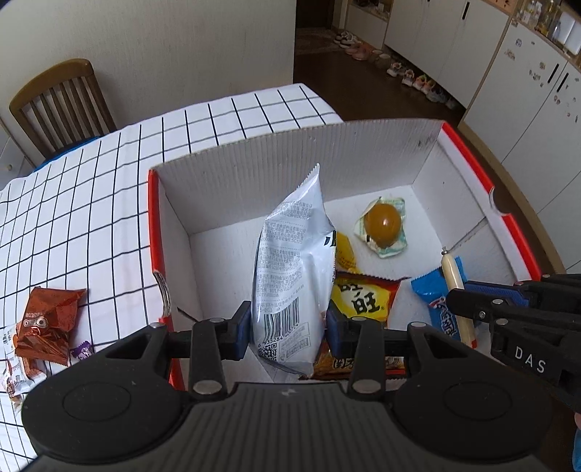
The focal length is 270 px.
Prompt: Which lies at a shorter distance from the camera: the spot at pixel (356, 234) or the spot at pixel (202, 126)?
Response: The spot at pixel (356, 234).

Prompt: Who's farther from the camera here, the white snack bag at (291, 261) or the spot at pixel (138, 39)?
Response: The spot at pixel (138, 39).

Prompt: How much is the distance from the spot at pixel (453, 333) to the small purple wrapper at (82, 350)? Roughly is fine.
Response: About 361 millimeters.

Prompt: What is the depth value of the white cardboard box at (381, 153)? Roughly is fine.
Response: About 247 millimeters.

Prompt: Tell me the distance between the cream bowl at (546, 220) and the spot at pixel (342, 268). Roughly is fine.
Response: I can't answer that: there isn't a cream bowl in the photo.

